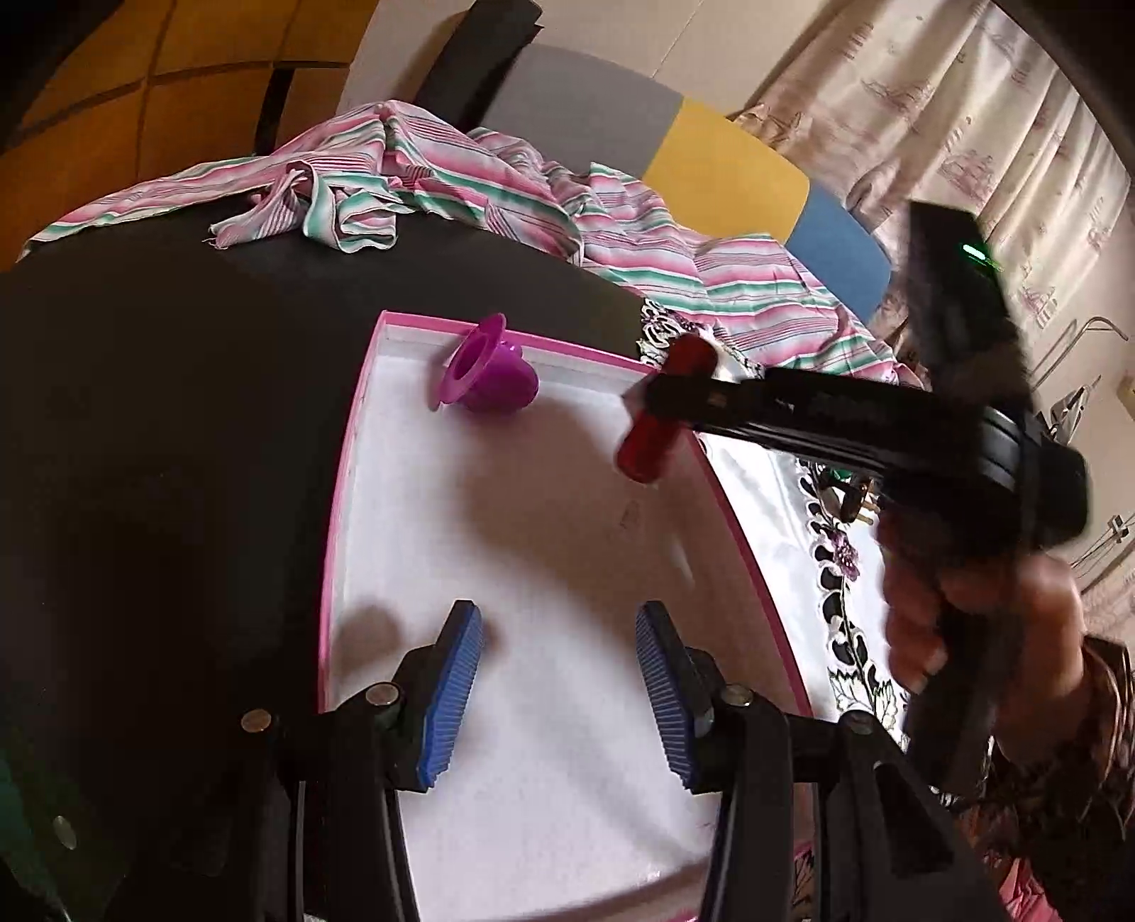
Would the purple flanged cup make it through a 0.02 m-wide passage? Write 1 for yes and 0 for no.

0

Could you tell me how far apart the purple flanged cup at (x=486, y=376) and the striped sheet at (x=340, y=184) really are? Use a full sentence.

From the purple flanged cup at (x=486, y=376) to the striped sheet at (x=340, y=184) it is 0.341 m.

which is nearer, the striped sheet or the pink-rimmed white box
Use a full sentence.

For the striped sheet versus the pink-rimmed white box, closer to the camera is the pink-rimmed white box.

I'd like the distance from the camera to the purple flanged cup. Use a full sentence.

Measured from the camera, the purple flanged cup is 0.211 m away.

